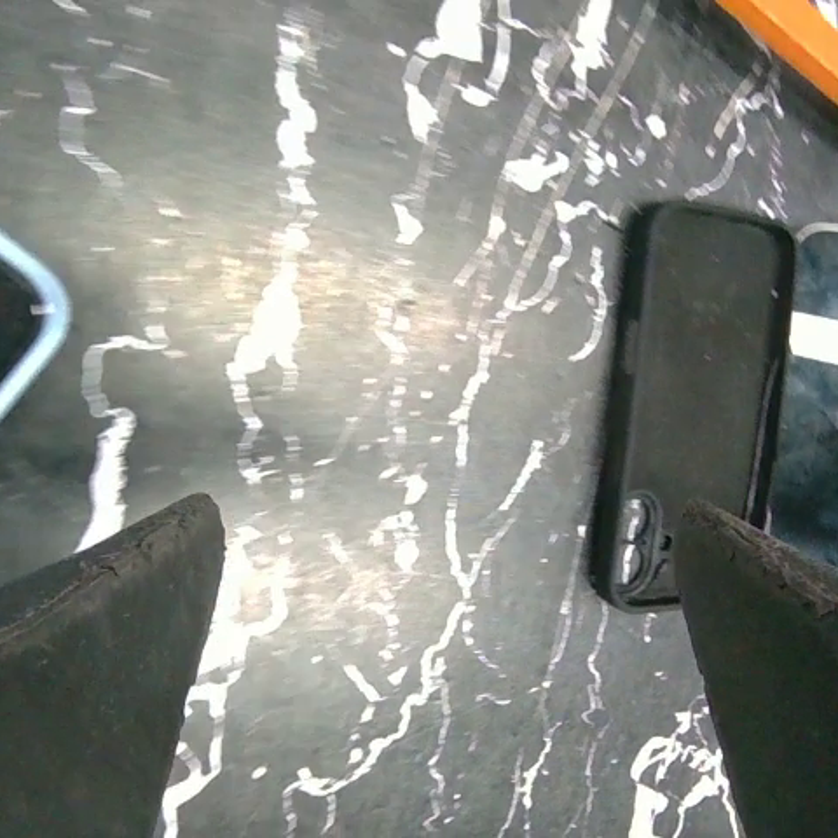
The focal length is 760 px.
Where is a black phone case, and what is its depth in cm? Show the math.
Pixel: (709, 257)
Edges: (668, 606), (717, 208)
Apparent size = √((717 − 668)² + (606 − 208)²) = 401 px
Real size ≈ 15.4 cm
Depth = focal length × real size / apparent size = 760 × 15.4 / 401 = 29.2 cm
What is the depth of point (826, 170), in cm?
30.5
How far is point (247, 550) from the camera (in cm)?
22.5
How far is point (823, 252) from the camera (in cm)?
30.8
